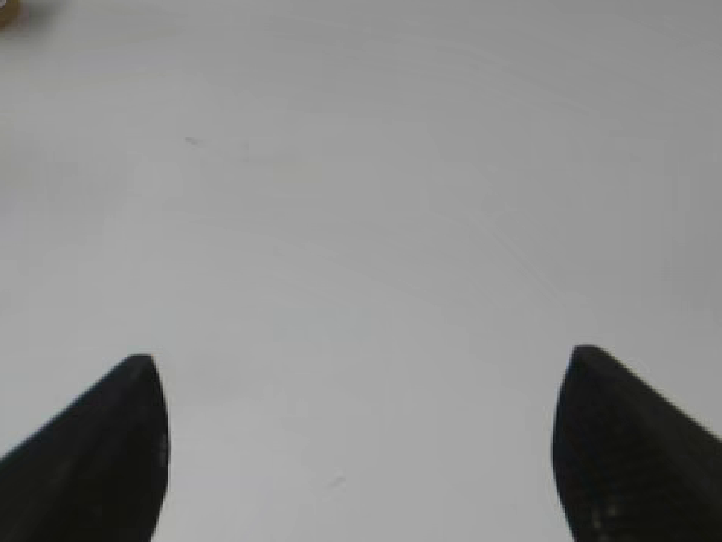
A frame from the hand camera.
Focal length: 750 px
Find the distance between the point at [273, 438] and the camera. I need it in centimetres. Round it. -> 34 centimetres
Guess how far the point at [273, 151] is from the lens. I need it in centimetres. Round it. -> 44 centimetres
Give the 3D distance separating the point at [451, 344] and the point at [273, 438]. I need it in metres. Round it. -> 0.10 metres
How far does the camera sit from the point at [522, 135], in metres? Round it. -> 0.45 metres
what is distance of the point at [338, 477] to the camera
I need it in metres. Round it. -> 0.33 metres
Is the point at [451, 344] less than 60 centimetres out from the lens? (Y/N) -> Y
